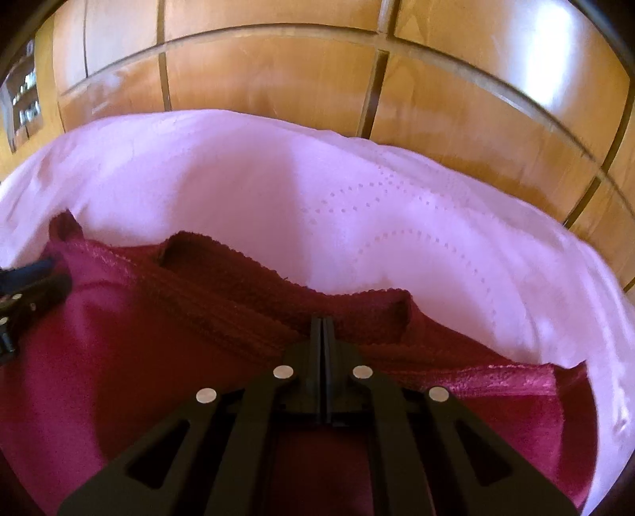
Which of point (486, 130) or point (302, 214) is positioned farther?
point (486, 130)

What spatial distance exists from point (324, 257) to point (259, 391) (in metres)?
0.096

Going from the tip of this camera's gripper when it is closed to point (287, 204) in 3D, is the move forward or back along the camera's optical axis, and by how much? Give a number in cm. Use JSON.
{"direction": "forward", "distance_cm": 4.0}

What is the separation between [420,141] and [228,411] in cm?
34.9

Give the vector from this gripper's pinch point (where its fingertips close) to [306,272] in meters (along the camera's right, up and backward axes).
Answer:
(-0.007, 0.032, -0.013)

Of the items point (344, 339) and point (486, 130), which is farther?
point (486, 130)

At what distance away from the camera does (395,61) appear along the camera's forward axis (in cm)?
20.7

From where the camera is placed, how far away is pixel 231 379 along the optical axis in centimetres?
8.5

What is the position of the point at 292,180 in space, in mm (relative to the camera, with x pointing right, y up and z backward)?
(-19, 65, -182)

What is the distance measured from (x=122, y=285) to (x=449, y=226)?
21.5 cm

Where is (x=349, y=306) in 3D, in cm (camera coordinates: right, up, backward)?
(1.6, -2.0, -11.8)

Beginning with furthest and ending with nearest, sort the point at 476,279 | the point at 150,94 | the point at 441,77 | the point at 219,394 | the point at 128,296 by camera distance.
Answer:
the point at 150,94 > the point at 441,77 > the point at 476,279 > the point at 128,296 > the point at 219,394

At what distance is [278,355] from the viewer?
0.095 metres

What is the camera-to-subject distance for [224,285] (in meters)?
0.114

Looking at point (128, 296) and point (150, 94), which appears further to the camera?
point (150, 94)

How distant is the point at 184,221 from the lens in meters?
0.151

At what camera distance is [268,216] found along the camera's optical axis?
162 millimetres

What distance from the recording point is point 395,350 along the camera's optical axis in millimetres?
102

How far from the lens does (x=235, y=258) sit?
0.119 metres

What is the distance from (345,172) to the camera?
0.189m

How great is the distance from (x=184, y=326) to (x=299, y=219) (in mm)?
101

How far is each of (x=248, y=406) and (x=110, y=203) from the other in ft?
0.688

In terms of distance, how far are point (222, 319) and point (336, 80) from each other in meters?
0.309

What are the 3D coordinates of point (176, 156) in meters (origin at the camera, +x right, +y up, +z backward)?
(-0.135, 0.104, -0.192)

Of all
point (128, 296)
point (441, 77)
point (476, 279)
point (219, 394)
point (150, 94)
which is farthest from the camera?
point (150, 94)

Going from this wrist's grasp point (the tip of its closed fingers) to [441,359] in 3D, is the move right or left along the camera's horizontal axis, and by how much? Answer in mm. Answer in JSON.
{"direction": "right", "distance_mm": 57}

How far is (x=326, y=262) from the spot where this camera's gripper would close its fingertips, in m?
0.042
